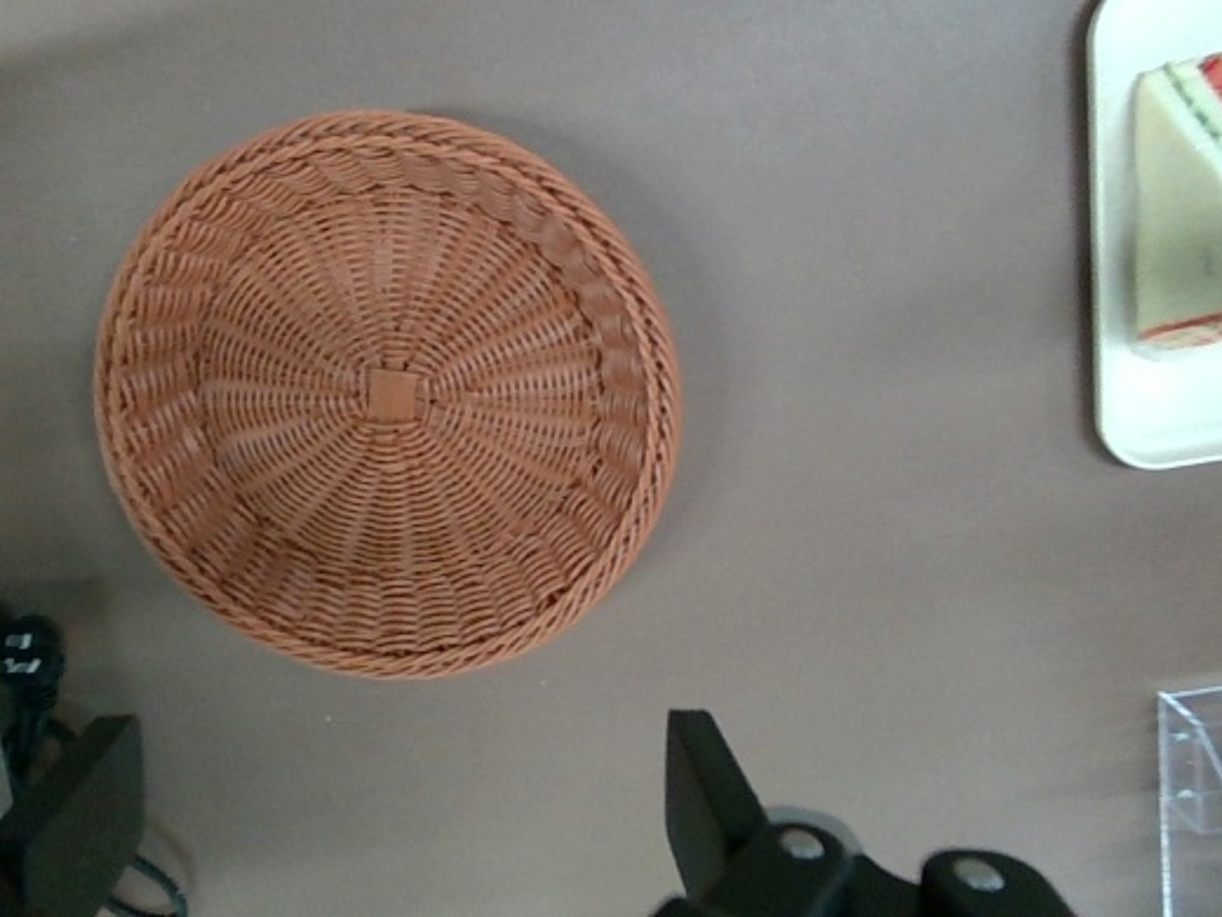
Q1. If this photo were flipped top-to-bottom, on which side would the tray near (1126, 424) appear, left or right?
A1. right

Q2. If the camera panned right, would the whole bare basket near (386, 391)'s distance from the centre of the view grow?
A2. yes

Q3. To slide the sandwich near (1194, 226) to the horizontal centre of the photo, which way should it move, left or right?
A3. left

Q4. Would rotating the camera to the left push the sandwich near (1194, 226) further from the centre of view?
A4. yes

